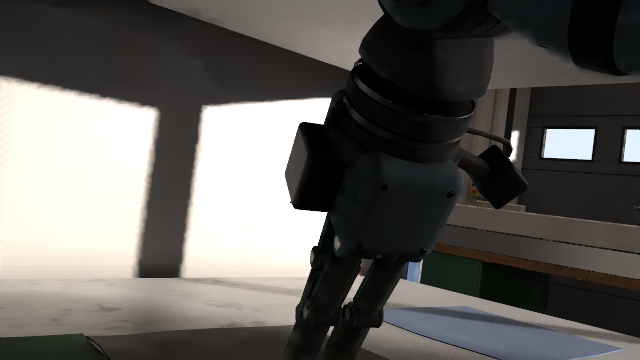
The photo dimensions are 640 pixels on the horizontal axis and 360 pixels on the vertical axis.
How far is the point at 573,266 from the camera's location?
7.417 ft

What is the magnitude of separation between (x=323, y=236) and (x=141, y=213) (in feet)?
1.307

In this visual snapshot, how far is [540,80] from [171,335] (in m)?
0.589

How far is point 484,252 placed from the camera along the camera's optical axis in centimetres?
254.1

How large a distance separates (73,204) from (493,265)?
7.394 ft

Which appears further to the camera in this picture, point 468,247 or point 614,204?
point 614,204

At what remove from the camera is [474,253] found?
2.576 m

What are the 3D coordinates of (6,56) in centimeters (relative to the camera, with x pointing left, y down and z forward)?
(31.3, -12.3, 58.8)

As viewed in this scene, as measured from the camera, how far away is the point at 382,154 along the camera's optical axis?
0.272 m

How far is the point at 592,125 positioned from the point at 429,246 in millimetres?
5377

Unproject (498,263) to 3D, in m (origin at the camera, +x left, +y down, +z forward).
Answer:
(-0.755, 0.353, 2.488)

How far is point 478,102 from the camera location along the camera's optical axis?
5.661 meters

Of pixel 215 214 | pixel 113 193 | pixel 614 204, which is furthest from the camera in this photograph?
pixel 614 204

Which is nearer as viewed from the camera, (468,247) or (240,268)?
(240,268)

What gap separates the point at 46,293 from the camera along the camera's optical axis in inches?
21.19

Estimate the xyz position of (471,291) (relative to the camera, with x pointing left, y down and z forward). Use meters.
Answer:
(-0.664, 0.488, 2.578)

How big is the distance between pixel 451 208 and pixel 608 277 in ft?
7.076

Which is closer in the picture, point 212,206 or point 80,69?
point 80,69

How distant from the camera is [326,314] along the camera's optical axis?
33.0 cm

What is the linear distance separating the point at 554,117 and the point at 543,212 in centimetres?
87.4

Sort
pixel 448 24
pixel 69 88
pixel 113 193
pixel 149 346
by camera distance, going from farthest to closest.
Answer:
pixel 113 193, pixel 69 88, pixel 149 346, pixel 448 24

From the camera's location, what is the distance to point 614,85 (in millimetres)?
5024

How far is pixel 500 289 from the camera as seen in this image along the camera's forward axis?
8.757ft
